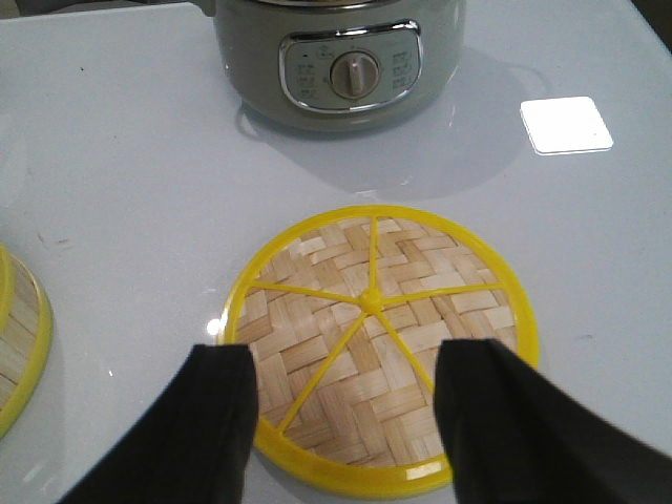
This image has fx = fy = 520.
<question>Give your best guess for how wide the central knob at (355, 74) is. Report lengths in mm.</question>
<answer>41 mm</answer>
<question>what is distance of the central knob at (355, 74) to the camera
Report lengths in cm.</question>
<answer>42.7 cm</answer>
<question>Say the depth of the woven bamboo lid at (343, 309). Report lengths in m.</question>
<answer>0.357 m</answer>
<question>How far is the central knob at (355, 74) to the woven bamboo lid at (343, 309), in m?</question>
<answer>0.198 m</answer>
